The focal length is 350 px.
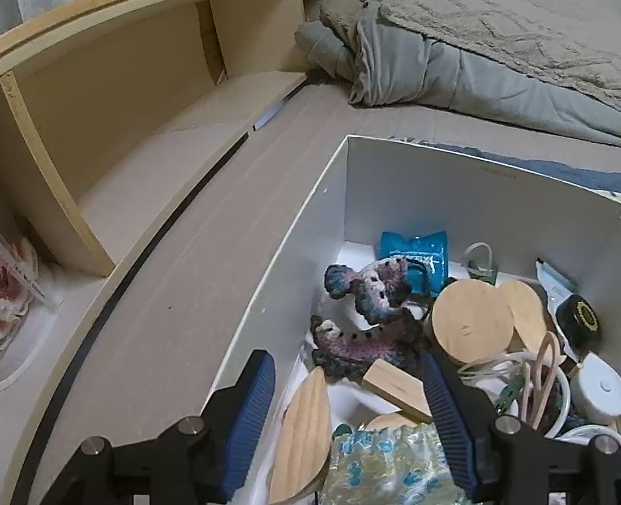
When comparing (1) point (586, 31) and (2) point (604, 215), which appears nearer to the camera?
(2) point (604, 215)

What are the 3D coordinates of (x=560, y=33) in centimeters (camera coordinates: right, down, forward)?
(52.8, -49.8, 50.1)

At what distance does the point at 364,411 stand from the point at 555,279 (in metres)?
0.217

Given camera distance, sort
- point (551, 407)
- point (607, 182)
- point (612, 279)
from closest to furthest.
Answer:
point (551, 407)
point (612, 279)
point (607, 182)

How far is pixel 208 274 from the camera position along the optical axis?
356mm

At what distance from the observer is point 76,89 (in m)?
0.445

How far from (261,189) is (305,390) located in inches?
12.04

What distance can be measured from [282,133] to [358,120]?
13.8cm

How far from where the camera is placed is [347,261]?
1.071ft

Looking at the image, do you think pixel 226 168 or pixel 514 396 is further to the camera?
pixel 226 168

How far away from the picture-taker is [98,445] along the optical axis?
0.065 metres

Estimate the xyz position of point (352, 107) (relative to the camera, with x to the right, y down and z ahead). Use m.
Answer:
(0.077, -0.285, 0.636)

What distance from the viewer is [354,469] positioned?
14.8 cm

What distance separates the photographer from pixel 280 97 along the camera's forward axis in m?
0.660

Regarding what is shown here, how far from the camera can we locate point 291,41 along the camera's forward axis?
732 millimetres

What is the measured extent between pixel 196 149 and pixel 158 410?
40.6 centimetres

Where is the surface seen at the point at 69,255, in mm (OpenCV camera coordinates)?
(-282, -1, 336)

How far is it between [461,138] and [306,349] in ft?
1.497

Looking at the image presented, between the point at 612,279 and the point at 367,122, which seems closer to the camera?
the point at 612,279

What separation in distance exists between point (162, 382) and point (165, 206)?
9.03 inches

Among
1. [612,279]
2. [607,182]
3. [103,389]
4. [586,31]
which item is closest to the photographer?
[612,279]

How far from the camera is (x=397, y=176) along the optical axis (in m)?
0.279

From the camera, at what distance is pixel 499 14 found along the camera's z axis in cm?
51.7
